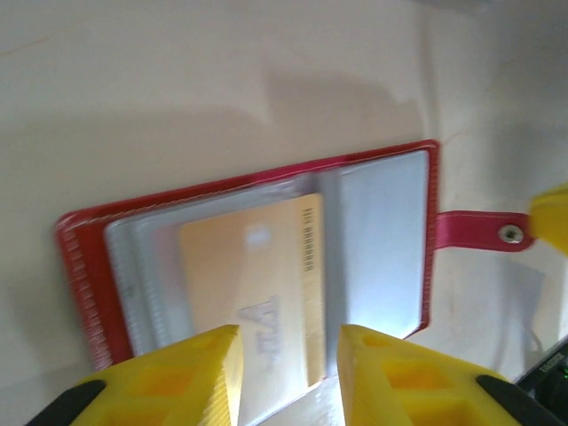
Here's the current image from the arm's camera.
Distance from camera to the yellow-orange credit card near (256, 275): does it exceed 0.083 metres?
A. No
B. Yes
B. Yes
What's the camera depth reading for point (405, 322)?
A. 0.05 metres
B. 0.12 metres
C. 0.08 metres
D. 0.18 metres
D. 0.18 metres
Measure the straight-line distance from the yellow-orange credit card near (256, 275) to point (174, 135).
A. 0.04 metres
B. 0.11 metres
C. 0.05 metres
D. 0.08 metres
C. 0.05 metres
Find out if point (209, 39) is farther than 0.14 metres from the camera
A. No
B. Yes
A. No
Less than 0.26 metres between the lens and point (446, 55)?
A. Yes
B. No
A. Yes
Point (279, 56) — depth?
A. 0.12 metres
B. 0.18 metres
A. 0.12 metres
